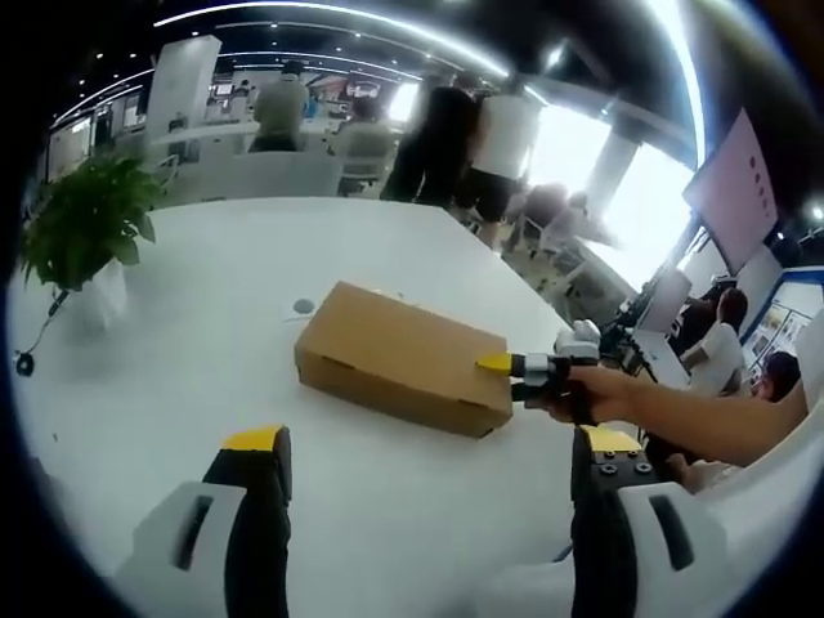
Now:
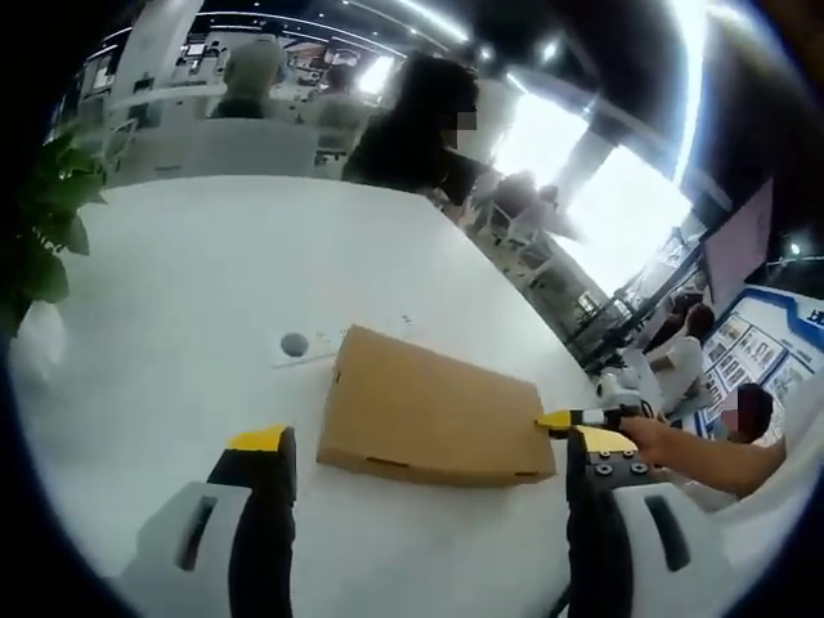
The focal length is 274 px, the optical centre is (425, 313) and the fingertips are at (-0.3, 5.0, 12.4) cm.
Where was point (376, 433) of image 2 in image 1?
[337, 344]
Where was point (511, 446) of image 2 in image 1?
[458, 378]
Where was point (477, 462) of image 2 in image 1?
[420, 381]
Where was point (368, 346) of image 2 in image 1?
[348, 294]
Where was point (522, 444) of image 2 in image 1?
[471, 380]
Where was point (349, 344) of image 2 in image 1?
[333, 291]
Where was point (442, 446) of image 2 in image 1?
[390, 362]
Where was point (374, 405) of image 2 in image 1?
[341, 327]
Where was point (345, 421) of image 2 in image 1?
[316, 335]
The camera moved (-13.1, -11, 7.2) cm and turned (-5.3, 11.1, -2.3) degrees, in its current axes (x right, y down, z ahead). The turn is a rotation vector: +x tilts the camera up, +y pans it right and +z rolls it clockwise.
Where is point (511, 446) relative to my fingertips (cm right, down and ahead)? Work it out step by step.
Match in image 1: (458, 378)
Lens distortion: too large to triangulate
Depth ≈ 29.8 cm
Right of the camera ≈ 10.7 cm
Down from the camera ≈ 16.5 cm
From the fingertips = (right, down, depth) − fingertips = (10.7, 16.5, 29.8) − (-0.3, 5.0, 12.4) = (11.0, 11.5, 17.4) cm
Would closing now pinch that exact spot? no
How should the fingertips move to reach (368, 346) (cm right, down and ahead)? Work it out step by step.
Match in image 1: (348, 294)
Lens distortion: small
With the camera's turn undone = (348, 294) rotated by (5.3, -11.1, 2.3) degrees = (287, 261)
Disparity in y = 261 − 346 = -85 px
Pixels from centre = 261 − 313 = -52 px
Depth = (focal length × move down − pixels from centre × move ahead) / disparity = (274 × (-11) − (-52) × 7.2) / (-85) = (-3014 − (-374.4)) / (-85) = -2639.6 / (-85) = 31.1 cm
Right of the camera ≈ -6.6 cm
Down from the camera ≈ 3.9 cm
From the fingertips = (right, down, depth) − fingertips = (-6.6, 3.9, 31.1) − (-0.3, 5.0, 12.4) = (-6.3, -1.1, 18.7) cm
Would closing now pinch that exact spot? no
